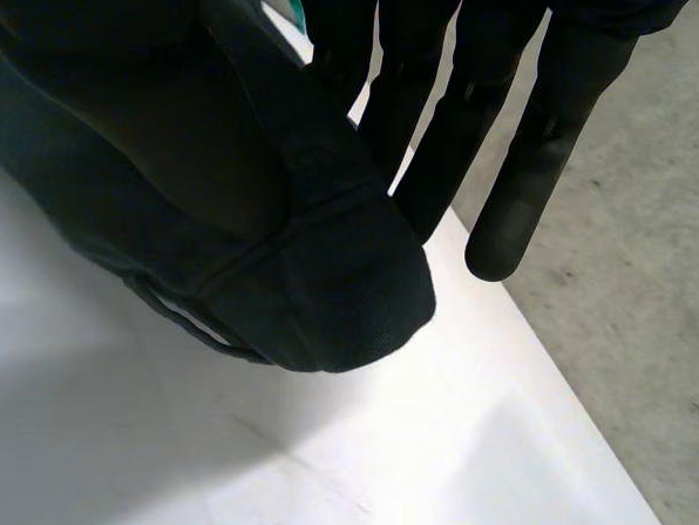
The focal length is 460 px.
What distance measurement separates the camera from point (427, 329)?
0.352 metres

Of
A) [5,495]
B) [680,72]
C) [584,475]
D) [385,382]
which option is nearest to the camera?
[5,495]

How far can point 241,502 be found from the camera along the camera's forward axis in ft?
0.535

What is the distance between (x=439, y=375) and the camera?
1.064 ft

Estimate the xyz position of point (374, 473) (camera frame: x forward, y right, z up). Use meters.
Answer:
(0.222, 0.012, -0.102)

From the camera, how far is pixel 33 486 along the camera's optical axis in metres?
0.123

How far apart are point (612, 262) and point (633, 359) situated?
0.396 feet

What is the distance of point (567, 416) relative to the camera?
502mm

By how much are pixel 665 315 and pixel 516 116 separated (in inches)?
12.34

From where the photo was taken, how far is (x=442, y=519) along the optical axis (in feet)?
0.788

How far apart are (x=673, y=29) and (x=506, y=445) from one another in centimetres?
52.3

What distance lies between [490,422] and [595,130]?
0.424m

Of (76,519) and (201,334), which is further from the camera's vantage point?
(201,334)

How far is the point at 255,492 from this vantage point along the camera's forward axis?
17.0 cm

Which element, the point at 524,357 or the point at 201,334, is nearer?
the point at 201,334

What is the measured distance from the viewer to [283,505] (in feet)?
0.575

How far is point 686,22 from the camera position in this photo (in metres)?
0.529

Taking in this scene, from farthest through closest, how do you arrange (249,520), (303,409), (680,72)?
1. (680,72)
2. (303,409)
3. (249,520)

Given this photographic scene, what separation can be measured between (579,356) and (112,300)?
577 mm

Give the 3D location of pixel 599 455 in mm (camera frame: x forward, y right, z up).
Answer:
(514, 281, -216)

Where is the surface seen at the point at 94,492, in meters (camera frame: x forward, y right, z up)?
(0.132, -0.074, -0.066)

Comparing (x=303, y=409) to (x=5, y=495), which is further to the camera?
(x=303, y=409)

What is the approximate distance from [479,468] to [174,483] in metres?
0.209
